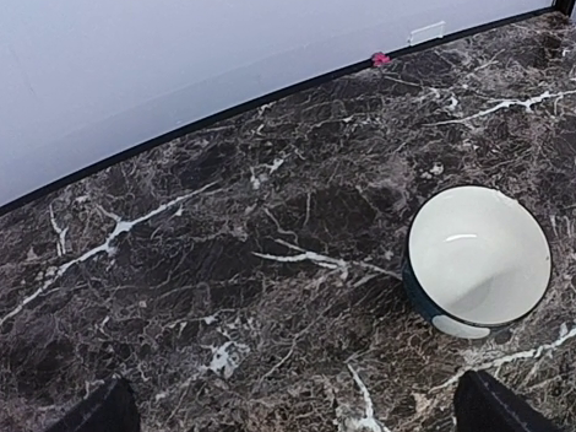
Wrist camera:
(1) How far must I translate sideways so my jaws align with the white bowl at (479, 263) in cm?
Solution: right: 15.2 centimetres
(2) Would the white bowl remain out ahead of the end effector after it moves 14 centimetres forward? Write 1 for yes and 0 for no.
Solution: 1
